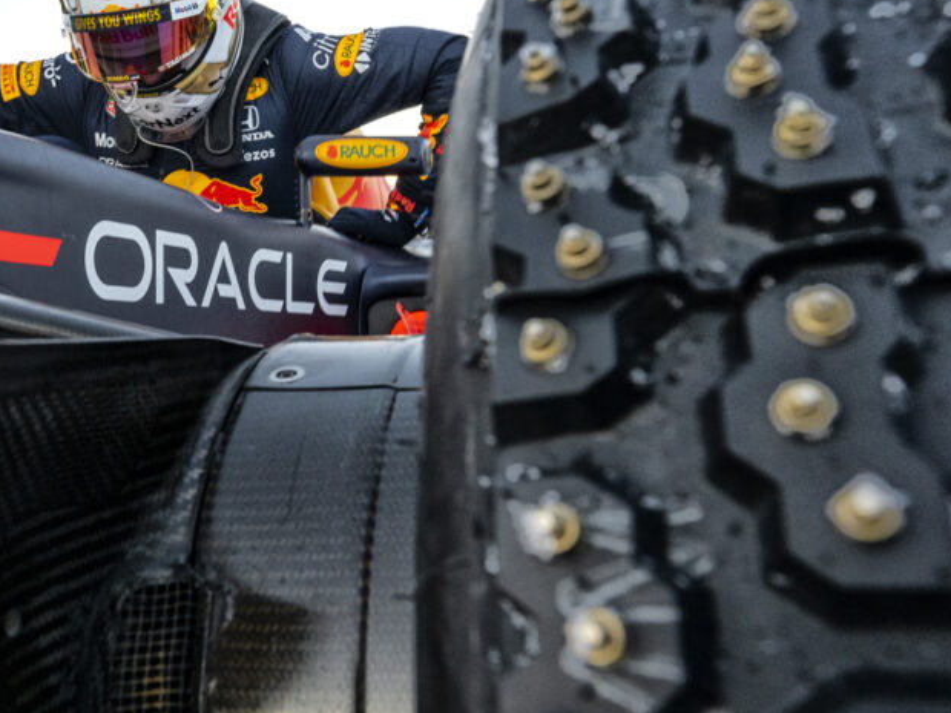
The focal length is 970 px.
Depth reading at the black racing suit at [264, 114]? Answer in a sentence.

Judging by eye, the black racing suit at [264, 114] is 4 ft from the camera.

